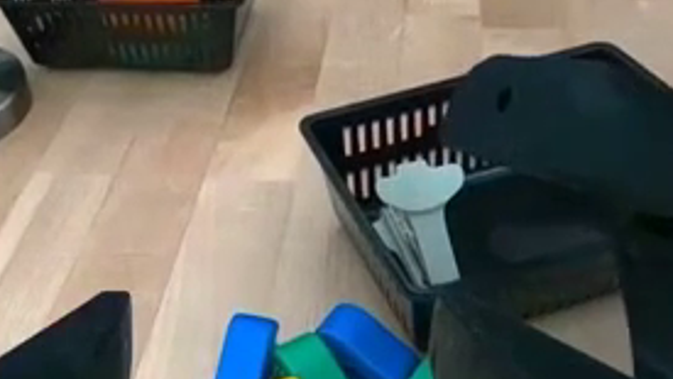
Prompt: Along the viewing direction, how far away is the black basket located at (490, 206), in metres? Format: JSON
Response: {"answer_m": 0.395}

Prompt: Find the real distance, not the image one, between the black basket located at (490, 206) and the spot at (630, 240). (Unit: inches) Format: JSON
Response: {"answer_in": 6.5}

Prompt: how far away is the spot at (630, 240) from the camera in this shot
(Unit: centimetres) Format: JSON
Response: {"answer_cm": 23.0}

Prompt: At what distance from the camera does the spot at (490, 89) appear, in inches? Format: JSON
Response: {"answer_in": 8.2}

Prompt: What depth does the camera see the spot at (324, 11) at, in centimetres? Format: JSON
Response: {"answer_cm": 54.5}

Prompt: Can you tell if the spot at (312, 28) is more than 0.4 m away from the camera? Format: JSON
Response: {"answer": true}

